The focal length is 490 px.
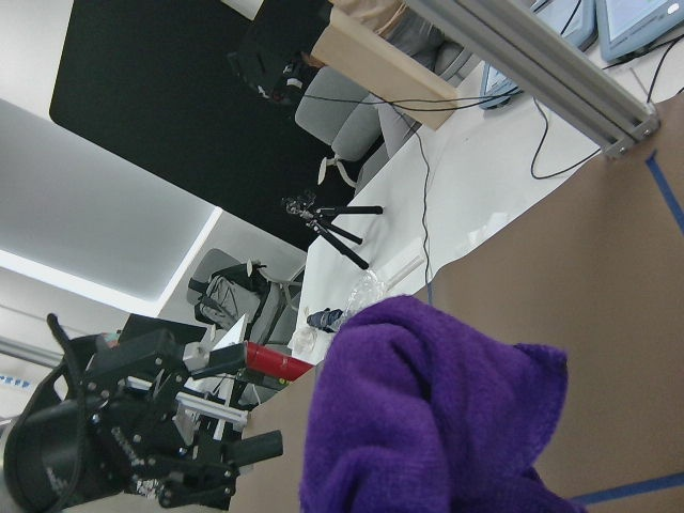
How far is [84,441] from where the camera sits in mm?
313

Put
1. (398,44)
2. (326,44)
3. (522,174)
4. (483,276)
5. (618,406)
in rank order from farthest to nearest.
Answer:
(398,44) > (326,44) > (522,174) > (483,276) > (618,406)

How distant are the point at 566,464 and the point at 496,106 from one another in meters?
0.823

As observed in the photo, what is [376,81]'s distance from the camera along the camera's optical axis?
126.6cm

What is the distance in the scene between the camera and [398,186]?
4.640 feet

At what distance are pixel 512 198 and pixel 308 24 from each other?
63.7 centimetres

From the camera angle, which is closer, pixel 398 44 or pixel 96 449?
pixel 96 449

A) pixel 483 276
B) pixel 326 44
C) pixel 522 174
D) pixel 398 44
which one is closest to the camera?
pixel 483 276

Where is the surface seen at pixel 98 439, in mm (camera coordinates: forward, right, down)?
(319, -158, 120)

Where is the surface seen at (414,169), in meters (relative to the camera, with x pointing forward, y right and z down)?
(1.370, 0.196, -0.237)

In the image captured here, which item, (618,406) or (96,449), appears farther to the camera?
(618,406)

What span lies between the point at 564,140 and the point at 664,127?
31.4cm

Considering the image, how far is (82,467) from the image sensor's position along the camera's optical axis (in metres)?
0.309

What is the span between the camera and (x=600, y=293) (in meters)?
0.574

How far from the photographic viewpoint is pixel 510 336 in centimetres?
67.2

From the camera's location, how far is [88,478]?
31.4 cm

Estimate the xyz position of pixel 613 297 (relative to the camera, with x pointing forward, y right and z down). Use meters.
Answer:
(0.557, 0.305, 0.048)

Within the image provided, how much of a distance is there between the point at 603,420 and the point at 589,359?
69 mm

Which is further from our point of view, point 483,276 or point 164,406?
point 483,276

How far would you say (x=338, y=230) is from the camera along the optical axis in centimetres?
142.0

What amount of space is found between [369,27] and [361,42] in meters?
0.463

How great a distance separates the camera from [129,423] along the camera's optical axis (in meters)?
0.323

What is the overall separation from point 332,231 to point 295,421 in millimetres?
533
